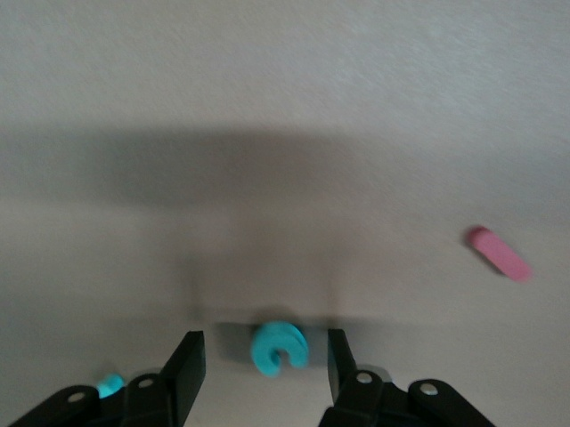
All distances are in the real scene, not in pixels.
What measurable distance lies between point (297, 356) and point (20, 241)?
137 mm

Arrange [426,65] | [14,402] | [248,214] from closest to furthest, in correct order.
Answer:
1. [426,65]
2. [248,214]
3. [14,402]

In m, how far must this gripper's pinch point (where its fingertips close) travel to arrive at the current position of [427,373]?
0.08

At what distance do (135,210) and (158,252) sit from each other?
0.82 inches

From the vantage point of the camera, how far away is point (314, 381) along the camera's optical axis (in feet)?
0.56

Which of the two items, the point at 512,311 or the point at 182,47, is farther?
the point at 512,311

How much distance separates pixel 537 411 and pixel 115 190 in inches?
8.85

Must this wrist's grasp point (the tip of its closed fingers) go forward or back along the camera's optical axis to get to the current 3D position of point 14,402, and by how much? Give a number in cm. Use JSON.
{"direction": "forward", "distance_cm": 1.9}

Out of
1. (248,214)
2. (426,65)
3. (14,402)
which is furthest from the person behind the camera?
(14,402)

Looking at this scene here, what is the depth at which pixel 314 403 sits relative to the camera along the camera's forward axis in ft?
0.57

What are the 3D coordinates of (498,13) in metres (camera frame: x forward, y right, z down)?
(0.121, 0.074, -0.072)

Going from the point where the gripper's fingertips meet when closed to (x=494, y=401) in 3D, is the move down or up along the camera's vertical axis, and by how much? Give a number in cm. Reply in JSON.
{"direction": "down", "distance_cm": 2.9}

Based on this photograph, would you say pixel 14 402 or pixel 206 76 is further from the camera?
pixel 14 402

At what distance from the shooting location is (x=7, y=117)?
0.14 metres

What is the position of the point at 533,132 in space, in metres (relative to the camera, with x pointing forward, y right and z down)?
(0.131, 0.094, -0.032)

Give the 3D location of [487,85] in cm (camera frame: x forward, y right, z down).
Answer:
(12.7, 7.4, -4.9)

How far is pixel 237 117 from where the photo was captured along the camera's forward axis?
0.14 metres

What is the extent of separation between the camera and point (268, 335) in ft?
0.51

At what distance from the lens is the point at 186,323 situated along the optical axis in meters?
0.16

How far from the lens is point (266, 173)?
14.1cm

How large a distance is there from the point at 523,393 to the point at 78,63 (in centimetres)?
24.6

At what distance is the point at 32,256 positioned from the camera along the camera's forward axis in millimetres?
158

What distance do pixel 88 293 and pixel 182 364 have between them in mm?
67

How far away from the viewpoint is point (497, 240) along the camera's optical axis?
141 mm

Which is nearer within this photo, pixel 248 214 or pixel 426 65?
pixel 426 65

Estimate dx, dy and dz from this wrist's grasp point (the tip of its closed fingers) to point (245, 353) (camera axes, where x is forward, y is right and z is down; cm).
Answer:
(0.3, -1.0, 0.4)

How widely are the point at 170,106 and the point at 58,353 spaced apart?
0.452 feet
